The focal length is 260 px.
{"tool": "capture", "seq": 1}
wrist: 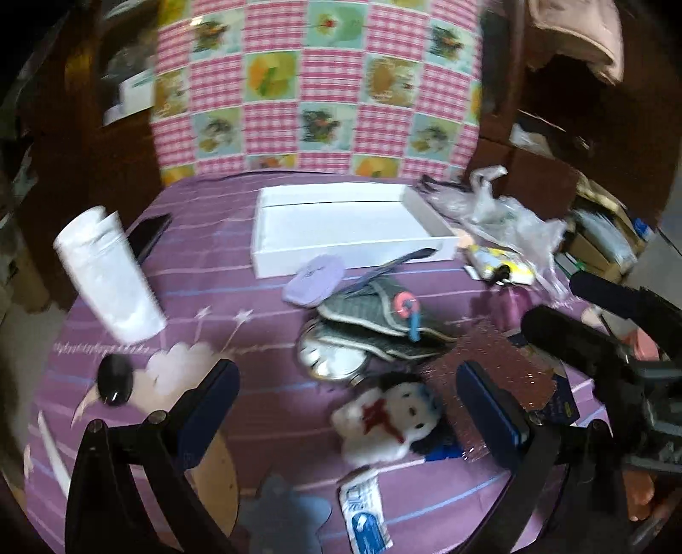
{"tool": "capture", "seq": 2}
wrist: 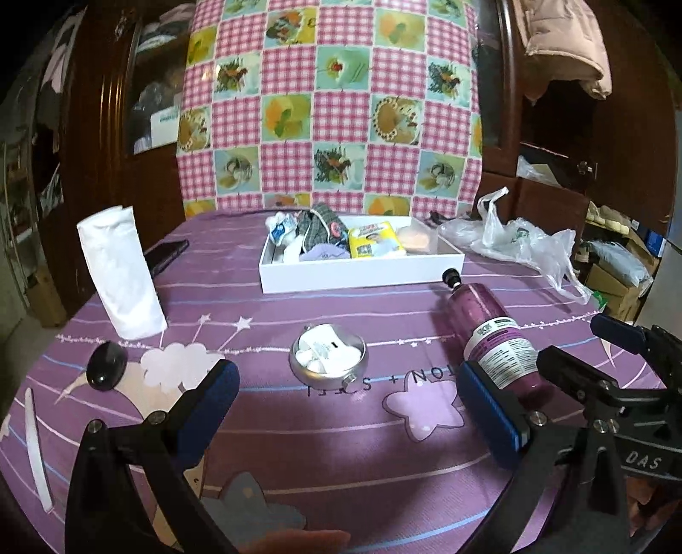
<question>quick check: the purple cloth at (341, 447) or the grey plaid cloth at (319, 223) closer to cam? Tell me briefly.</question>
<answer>The purple cloth, by the look of it.</answer>
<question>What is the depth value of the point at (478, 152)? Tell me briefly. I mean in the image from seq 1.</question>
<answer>It's 21.9 inches away.</answer>
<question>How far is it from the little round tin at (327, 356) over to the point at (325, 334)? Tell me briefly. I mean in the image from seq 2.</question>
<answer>Around 1.0 inches.</answer>
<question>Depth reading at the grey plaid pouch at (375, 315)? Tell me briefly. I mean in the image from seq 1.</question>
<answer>Approximately 7.8 inches.</answer>
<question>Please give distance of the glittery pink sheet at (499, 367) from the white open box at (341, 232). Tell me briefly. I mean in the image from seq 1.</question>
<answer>They're about 11.4 inches apart.</answer>
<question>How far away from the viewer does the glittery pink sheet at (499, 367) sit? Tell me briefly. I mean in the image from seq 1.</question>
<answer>I'd estimate 6.6 inches.</answer>
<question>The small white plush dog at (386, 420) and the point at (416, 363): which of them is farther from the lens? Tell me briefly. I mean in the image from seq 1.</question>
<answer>The point at (416, 363), it's more distant.</answer>
